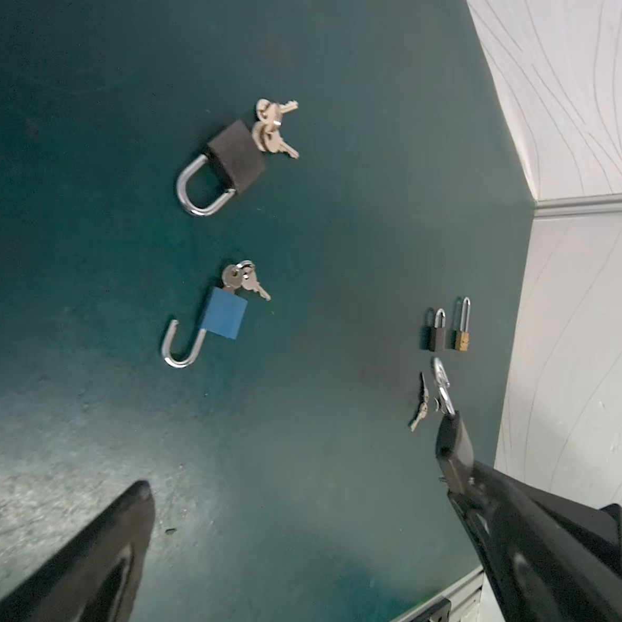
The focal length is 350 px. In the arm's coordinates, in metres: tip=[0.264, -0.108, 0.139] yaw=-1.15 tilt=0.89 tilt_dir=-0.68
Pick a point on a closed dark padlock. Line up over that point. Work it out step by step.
Closed dark padlock: at (237, 156)
Spot straight below the gripper: (122, 388)
Error right in the image ≈ 0.064 m
Error up in the image ≈ 0.118 m
Image right, in the arm's axes = (cos(yaw), sin(yaw)) = (cos(-1.15), sin(-1.15)) = (0.408, -0.913)
Image up, in the arm's axes = (-sin(yaw), cos(yaw)) = (0.913, 0.408)
Move = error right × image right + error up × image up = 0.064 × (0.408, -0.913) + 0.118 × (0.913, 0.408) = (0.134, -0.010) m
Target = tip + move = (0.264, -0.108) + (0.134, -0.010) = (0.398, -0.118) m
Distance to move = √(0.134² + (-0.010)²) = 0.134 m
Already lined up (within 0.02 m)? 0.134 ≥ 0.02, so no
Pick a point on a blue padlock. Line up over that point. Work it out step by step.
Blue padlock: at (224, 312)
Spot straight below the gripper: (122, 388)
Error right in the image ≈ 0.055 m
Error up in the image ≈ 0.032 m
Image right, in the arm's axes = (cos(yaw), sin(yaw)) = (cos(-1.15), sin(-1.15)) = (0.408, -0.913)
Image up, in the arm's axes = (-sin(yaw), cos(yaw)) = (0.913, 0.408)
Move = error right × image right + error up × image up = 0.055 × (0.408, -0.913) + 0.032 × (0.913, 0.408) = (0.052, -0.037) m
Target = tip + move = (0.264, -0.108) + (0.052, -0.037) = (0.316, -0.145) m
Distance to move = √(0.052² + (-0.037)²) = 0.064 m
Already lined up (within 0.02 m)? 0.064 ≥ 0.02, so no
